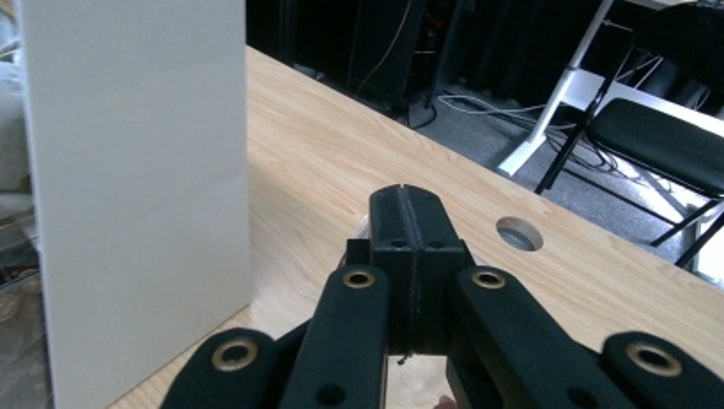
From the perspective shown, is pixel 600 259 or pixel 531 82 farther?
pixel 531 82

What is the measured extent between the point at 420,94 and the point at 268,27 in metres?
0.739

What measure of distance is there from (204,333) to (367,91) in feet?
5.169

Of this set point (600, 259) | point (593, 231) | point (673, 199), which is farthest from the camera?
point (673, 199)

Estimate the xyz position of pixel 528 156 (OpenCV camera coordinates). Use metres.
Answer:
(0.739, -0.212, 1.702)

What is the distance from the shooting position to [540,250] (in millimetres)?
388

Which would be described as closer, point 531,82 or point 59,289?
point 59,289

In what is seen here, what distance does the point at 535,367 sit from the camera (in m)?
0.052

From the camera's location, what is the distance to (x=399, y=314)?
8.2 cm

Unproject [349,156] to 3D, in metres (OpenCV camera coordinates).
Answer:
(-0.015, -0.057, 0.456)

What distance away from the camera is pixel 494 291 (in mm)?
69

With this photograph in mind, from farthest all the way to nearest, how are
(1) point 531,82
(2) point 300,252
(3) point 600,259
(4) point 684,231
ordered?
(1) point 531,82 > (4) point 684,231 > (3) point 600,259 > (2) point 300,252

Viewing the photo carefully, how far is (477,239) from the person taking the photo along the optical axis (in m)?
0.384

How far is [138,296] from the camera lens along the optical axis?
0.195m

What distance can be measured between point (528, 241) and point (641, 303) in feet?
0.369

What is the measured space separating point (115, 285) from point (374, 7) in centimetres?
151.2

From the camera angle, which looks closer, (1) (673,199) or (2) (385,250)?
(2) (385,250)

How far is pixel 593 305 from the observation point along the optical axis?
1.132ft

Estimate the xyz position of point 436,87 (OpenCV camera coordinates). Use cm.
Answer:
(32.6, -51.3, 168.3)

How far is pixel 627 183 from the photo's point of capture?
5.552 feet

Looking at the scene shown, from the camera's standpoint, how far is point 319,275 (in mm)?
319

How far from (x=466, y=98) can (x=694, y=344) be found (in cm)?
194.3

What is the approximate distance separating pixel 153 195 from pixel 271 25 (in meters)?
1.437
